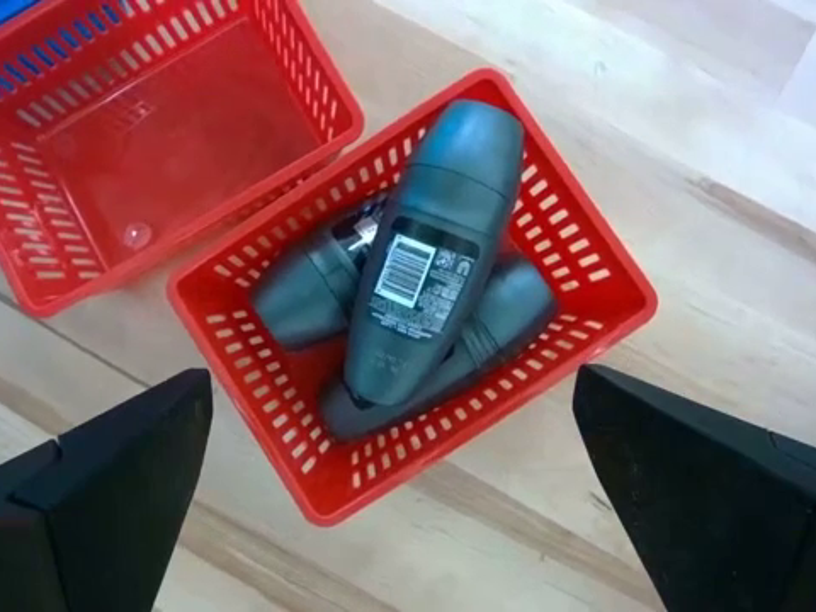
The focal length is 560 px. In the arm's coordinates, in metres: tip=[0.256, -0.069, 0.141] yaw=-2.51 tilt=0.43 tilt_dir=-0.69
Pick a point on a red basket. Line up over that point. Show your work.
Red basket: at (335, 475)
Spot straight below the gripper: (412, 374)
Gap right in the image ≈ -0.031 m
Gap up in the image ≈ -0.043 m
Image right, in the arm's axes = (cos(yaw), sin(yaw)) = (cos(-2.51), sin(-2.51)) = (-0.807, -0.590)
Image up, in the arm's axes = (-sin(yaw), cos(yaw)) = (0.590, -0.807)
Move = gap right × image right + gap up × image up = -0.031 × (-0.807, -0.590) + (-0.043) × (0.590, -0.807) = (0.000, 0.053) m
Goal = tip + move = (0.256, -0.069) + (0.000, 0.053) = (0.256, -0.016) m
Length of the move = √(0.000² + 0.053²) = 0.053 m
Lined up before the move (within 0.02 m)? 0.053 ≥ 0.02, so no
